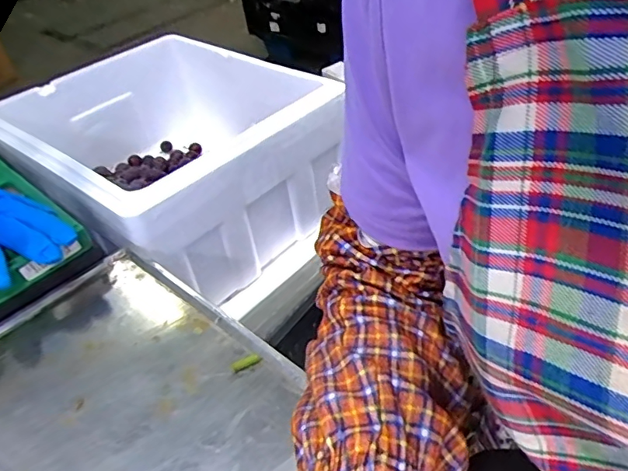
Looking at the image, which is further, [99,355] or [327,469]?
[99,355]

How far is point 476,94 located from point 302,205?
58.5cm

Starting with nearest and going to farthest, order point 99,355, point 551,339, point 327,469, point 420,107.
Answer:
point 551,339 → point 420,107 → point 327,469 → point 99,355

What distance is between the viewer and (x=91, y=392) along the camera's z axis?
441 mm

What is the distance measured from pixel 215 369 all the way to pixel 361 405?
0.218m

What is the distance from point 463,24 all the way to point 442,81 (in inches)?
0.90

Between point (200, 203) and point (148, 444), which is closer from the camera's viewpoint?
point (148, 444)

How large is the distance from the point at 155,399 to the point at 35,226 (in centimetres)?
22.6

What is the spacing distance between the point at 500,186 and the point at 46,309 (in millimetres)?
501

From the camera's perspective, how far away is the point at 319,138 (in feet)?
2.323

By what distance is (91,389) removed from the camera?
0.443 metres

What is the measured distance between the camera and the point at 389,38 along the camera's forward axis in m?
0.194

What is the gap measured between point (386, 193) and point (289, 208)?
0.471m

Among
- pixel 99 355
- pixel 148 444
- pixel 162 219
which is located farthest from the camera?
pixel 162 219

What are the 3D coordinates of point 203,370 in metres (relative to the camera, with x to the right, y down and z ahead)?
(-0.094, 0.115, 0.442)

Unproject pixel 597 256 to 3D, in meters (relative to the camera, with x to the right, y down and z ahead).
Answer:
(0.081, 0.006, 0.141)

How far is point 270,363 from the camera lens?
441mm

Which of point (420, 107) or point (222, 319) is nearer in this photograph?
point (420, 107)

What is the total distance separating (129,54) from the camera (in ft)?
2.683

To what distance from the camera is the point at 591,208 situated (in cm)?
14.1

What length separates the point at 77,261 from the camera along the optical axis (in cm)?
54.7

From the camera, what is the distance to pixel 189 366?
1.463 ft

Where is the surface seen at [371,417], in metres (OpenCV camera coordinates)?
(0.028, 0.090, 0.250)
